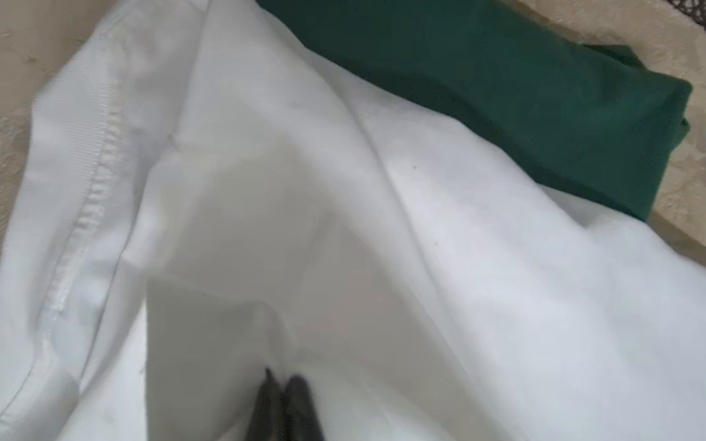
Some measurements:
Question: Determine the additional camera distance of the point at (667, 98) over the point at (96, 297).
(A) 5 centimeters (B) 2 centimeters (C) 1 centimeter (D) 9 centimeters
Answer: (D) 9 centimeters

Question: The point at (591, 282) vs the point at (677, 197), which is nearer the lens?
(A) the point at (677, 197) (B) the point at (591, 282)
Answer: (B) the point at (591, 282)

Question: how far past the point at (540, 298) is the point at (634, 405), depth-wise
(A) 3 centimeters (B) 2 centimeters (C) 7 centimeters (D) 14 centimeters
Answer: (A) 3 centimeters

Question: Tell me how far it is between the point at (517, 420) and the point at (667, 98).
(A) 17 centimeters (B) 8 centimeters (C) 11 centimeters
Answer: (A) 17 centimeters

Question: Along the viewing direction, how far away is the point at (517, 420)?
(A) 5 centimeters (B) 13 centimeters (C) 22 centimeters (D) 8 centimeters
Answer: (C) 22 centimeters

Question: Estimate the true distance between the point at (591, 282) and the point at (677, 197).
(A) 5 centimeters (B) 10 centimeters
Answer: (B) 10 centimeters

